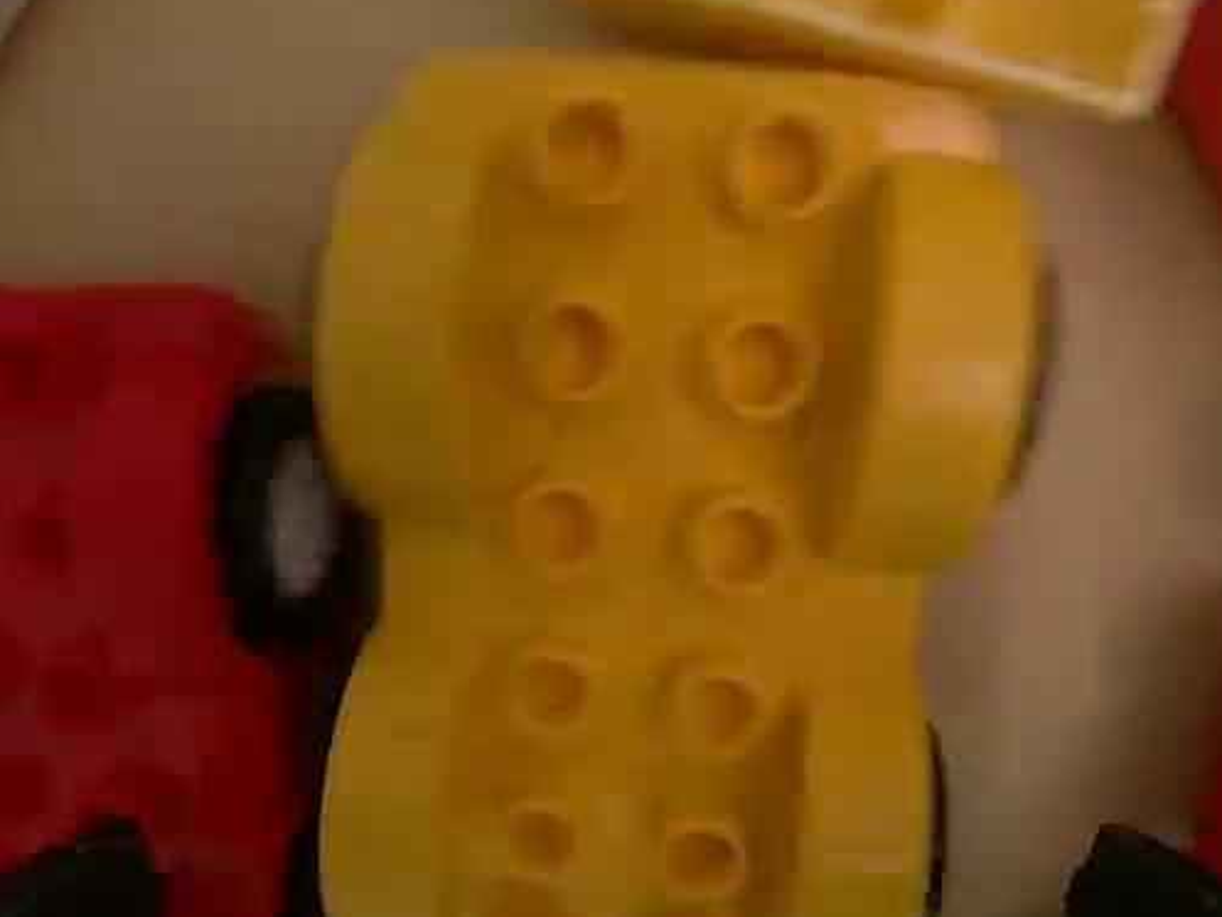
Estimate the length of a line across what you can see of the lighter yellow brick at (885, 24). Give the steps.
Real size ~ 5.0 cm
Opposite edges: (620, 24), (1188, 24)
Size in the image = 1188 - 620 = 568 px
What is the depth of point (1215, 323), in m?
0.10
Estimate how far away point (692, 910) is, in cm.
8.4
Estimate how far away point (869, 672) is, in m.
0.08
